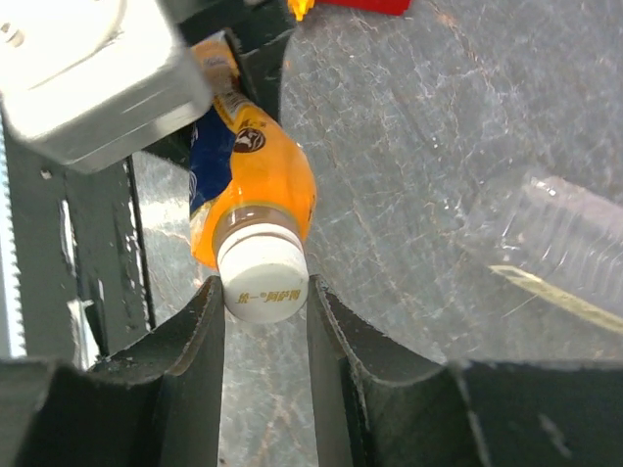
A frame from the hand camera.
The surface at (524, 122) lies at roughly 43.1 centimeters from the camera.
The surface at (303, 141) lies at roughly 40.8 centimeters from the camera.
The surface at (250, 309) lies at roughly 14.0 centimeters from the camera.
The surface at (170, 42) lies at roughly 7.9 centimeters from the camera.
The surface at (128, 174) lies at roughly 38.8 centimeters from the camera.
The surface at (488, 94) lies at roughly 43.2 centimeters from the camera.
